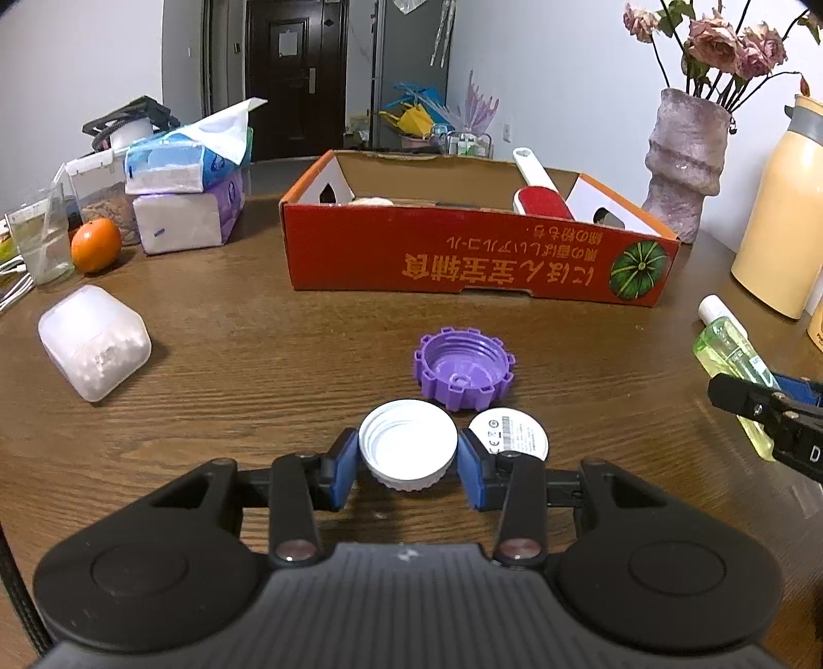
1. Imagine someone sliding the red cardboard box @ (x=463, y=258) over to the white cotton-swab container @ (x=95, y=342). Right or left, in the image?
left
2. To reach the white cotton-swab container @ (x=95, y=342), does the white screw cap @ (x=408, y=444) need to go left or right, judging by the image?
left
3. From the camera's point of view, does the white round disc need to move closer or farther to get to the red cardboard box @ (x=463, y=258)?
farther
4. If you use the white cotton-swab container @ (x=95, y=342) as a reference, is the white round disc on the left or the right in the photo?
right
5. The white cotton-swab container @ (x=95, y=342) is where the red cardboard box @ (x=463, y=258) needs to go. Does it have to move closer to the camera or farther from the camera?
closer
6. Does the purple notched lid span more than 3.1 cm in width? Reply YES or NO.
YES
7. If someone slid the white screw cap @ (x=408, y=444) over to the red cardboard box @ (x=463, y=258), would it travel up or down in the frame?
up
